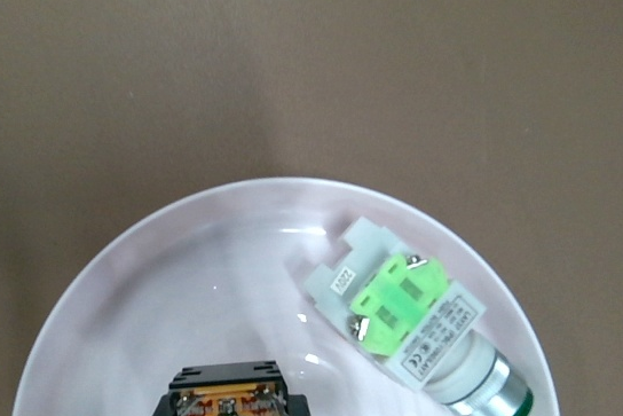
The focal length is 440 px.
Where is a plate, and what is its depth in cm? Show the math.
Position in the image: (195, 287)
Endpoints: (51, 312), (547, 368)
Span in pixels = sqrt((547 - 51)**2 + (368 - 312)**2) = 499 px
Physical span ~ 17.0 cm
Distance from the camera = focal length * physical span / span in pixels = 440 * 17.0 / 499 = 15.0 cm
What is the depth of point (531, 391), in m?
0.15
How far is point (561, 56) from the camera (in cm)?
17.9
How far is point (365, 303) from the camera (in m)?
0.14
